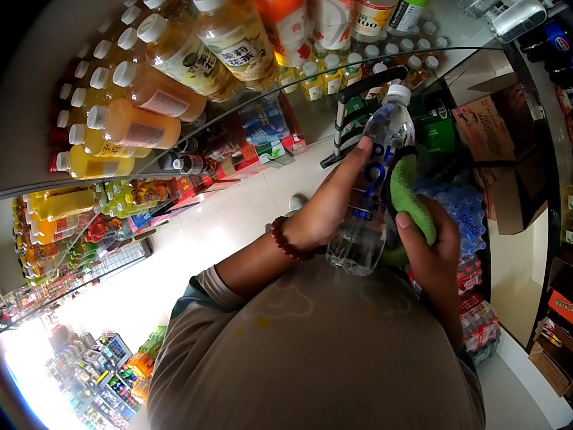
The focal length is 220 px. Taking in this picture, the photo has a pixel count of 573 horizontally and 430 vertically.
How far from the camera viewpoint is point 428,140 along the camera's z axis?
3.526 feet

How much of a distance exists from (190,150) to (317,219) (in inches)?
22.58

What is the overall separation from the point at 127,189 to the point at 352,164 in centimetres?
85.6

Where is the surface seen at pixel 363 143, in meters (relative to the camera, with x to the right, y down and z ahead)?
(0.080, -0.076, 0.213)

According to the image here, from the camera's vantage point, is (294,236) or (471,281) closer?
(294,236)

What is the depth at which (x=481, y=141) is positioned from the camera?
53.1 centimetres

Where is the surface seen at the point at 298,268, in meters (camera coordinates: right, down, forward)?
(0.017, 0.076, 0.310)

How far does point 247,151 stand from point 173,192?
449mm

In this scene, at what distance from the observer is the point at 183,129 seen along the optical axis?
600 mm

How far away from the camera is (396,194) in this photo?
18.7 centimetres

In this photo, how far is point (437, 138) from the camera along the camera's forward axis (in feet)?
3.240

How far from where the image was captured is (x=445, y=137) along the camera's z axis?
2.977ft

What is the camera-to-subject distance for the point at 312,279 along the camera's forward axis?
0.937 feet

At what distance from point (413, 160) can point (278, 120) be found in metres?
0.687

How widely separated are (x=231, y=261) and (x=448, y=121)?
119.5cm

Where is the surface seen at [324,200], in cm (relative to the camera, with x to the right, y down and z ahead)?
(3.9, -1.5, 22.7)

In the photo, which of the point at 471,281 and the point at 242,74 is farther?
the point at 471,281

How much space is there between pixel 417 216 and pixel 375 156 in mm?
79

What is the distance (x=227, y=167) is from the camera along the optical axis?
97.5cm

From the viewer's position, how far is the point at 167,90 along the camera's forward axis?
0.238 m
